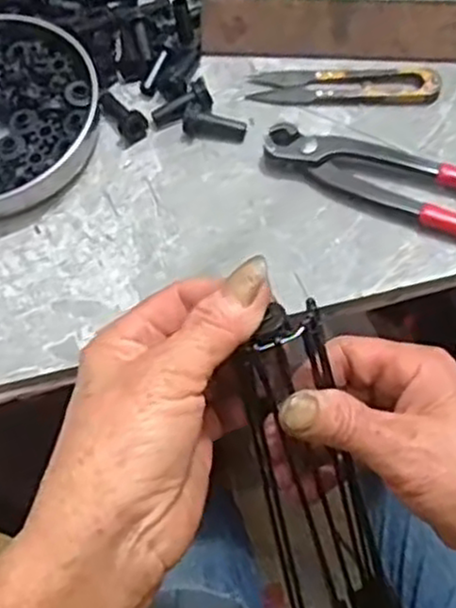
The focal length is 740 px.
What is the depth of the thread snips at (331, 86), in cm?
45.8
